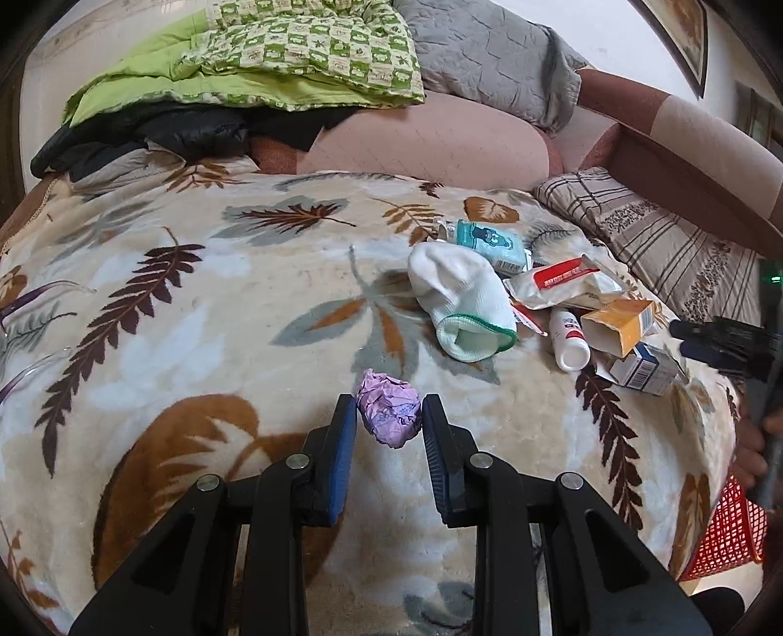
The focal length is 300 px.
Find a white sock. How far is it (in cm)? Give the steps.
Pixel: (460, 304)
Edges: (435, 241), (491, 356)
Size in the image = √((491 - 435)² + (356 - 241)²) = 128 px
Physical size ≈ 9.2 cm
Distance = focal length · physical size / size in the image = 300 · 9.2 / 128 = 21.6 cm
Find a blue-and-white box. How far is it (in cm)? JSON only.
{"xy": [641, 372], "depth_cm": 20.6}
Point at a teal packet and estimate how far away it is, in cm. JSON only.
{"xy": [492, 242], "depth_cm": 28.3}
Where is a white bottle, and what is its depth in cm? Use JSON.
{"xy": [568, 340], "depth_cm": 20.7}
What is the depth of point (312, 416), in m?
0.150
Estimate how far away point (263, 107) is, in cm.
38.5
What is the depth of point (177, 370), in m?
0.144
